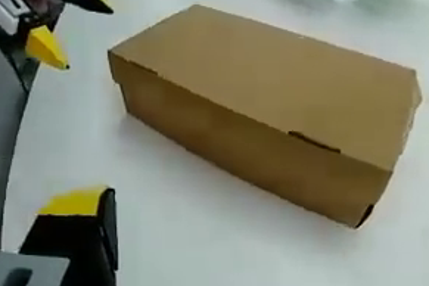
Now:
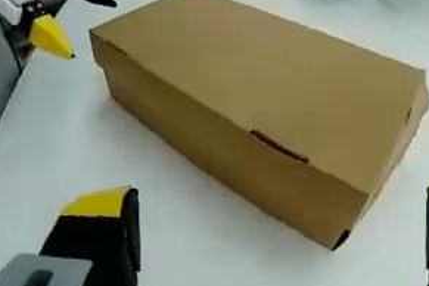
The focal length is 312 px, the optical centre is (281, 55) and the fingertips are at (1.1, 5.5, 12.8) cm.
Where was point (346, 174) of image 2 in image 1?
[371, 157]
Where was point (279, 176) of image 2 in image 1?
[304, 168]
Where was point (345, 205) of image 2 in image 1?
[370, 185]
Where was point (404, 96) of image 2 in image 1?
[402, 93]
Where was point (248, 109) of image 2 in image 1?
[277, 113]
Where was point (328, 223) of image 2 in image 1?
[352, 203]
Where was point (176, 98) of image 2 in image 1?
[208, 109]
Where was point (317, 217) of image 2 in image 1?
[341, 199]
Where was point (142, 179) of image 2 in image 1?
[167, 184]
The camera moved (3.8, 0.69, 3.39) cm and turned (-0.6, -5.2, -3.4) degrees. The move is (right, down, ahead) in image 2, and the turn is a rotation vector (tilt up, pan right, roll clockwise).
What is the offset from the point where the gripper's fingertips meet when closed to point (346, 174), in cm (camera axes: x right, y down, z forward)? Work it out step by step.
In image 1: (371, 157)
Lens distortion: large, but it mostly cancels out here
With the camera's turn undone = (371, 157) rotated by (0.6, 5.2, 3.4) degrees = (396, 163)
Shift in x = 396 - 346 = 50 px
Pixels from centre = 396 - 281 = 115 px
Depth = (focal length · move right - pixels from centre · move ahead) / shift = (312 · 3.8 - 115 · 3.39) / 50 = (1185.6 - 389.85) / 50 = 795.75 / 50 = 15.9 cm
Right of the camera ≈ 3.6 cm
Down from the camera ≈ 6.5 cm
From the fingertips = (right, down, depth) - fingertips = (3.6, 6.5, 15.9) - (1.1, 5.5, 12.8) = (2.5, 1.0, 3.1) cm
Between the fingers? no
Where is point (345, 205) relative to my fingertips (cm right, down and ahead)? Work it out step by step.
In image 1: (370, 185)
Lens distortion: large, but it mostly cancels out here
With the camera's turn undone = (370, 185) rotated by (0.6, 5.2, 3.4) degrees = (393, 191)
Shift in x = 393 - 345 = 48 px
Pixels from centre = 393 - 281 = 112 px
Depth = (focal length · move right - pixels from centre · move ahead) / shift = (312 · 3.8 - 112 · 3.39) / 48 = (1185.6 - 379.68) / 48 = 805.92 / 48 = 16.8 cm
Right of the camera ≈ 3.8 cm
Down from the camera ≈ 8.9 cm
From the fingertips = (right, down, depth) - fingertips = (3.8, 8.9, 16.8) - (1.1, 5.5, 12.8) = (2.7, 3.4, 4.0) cm
Between the fingers? no
